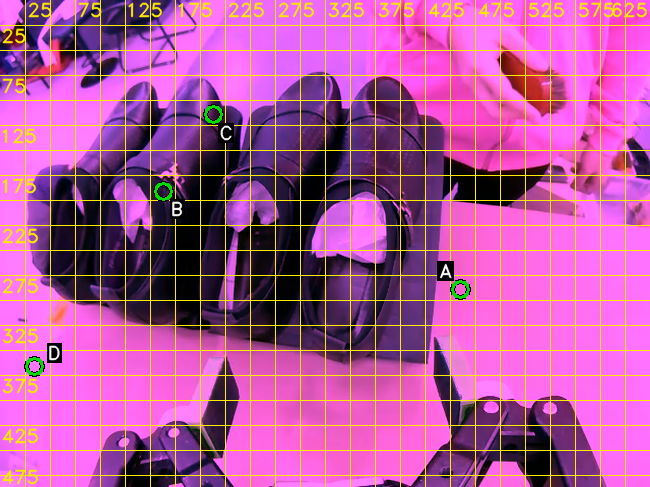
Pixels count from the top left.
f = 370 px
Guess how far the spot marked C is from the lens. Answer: About 36.5 centimeters.
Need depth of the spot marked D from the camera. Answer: About 134.6 centimeters.
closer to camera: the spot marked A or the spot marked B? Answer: The spot marked B.
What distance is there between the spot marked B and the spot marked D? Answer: About 180.1 centimeters.
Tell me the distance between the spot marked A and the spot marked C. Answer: About 33.8 centimeters.
